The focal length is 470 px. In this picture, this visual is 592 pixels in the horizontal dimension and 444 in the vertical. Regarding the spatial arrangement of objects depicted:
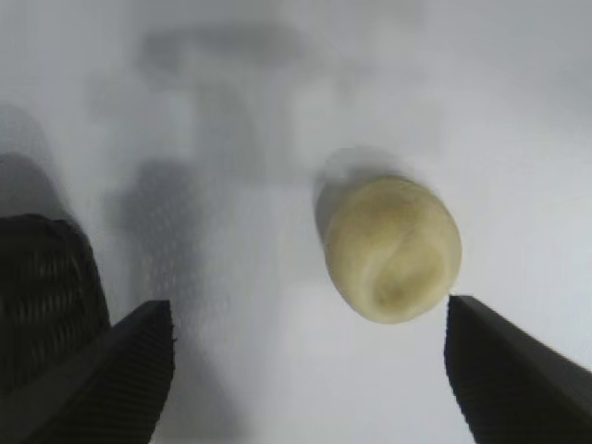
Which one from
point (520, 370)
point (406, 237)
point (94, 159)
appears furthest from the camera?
point (94, 159)

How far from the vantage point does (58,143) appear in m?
0.242

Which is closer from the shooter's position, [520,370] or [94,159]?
[520,370]

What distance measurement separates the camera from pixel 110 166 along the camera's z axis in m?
0.239

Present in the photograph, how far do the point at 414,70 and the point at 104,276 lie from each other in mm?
183

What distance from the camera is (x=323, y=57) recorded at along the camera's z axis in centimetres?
20.8

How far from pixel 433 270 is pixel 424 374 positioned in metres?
0.068

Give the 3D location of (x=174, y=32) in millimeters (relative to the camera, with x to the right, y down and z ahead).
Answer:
(-57, -82, 220)

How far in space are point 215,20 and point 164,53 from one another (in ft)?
0.095

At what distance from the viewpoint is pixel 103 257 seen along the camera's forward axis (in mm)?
249

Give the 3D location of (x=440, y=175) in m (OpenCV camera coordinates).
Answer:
(0.062, -0.016, 0.206)

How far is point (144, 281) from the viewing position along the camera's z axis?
24.6 centimetres

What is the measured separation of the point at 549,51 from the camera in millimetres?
190

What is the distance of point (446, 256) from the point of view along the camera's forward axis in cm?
18.3

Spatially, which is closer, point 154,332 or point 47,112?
point 154,332

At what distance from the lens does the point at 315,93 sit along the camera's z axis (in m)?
0.211

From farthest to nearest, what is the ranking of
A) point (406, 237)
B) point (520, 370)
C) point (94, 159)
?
point (94, 159) → point (406, 237) → point (520, 370)

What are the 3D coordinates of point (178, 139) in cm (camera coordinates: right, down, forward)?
(-5.7, -3.5, 22.8)

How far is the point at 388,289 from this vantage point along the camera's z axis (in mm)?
181

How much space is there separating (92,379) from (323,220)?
14.7 cm

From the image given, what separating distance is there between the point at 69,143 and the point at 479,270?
0.674 feet

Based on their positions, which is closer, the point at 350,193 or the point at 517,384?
the point at 517,384

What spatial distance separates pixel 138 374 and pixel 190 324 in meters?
0.148
